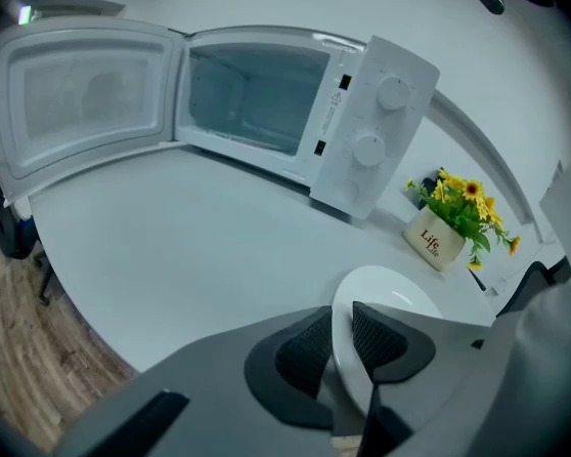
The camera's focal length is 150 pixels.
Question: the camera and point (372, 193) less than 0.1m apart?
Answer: no

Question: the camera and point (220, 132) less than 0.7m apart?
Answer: yes

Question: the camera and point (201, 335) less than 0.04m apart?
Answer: no

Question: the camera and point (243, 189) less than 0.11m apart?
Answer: no

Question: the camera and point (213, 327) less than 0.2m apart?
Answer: yes

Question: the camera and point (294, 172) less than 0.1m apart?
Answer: no

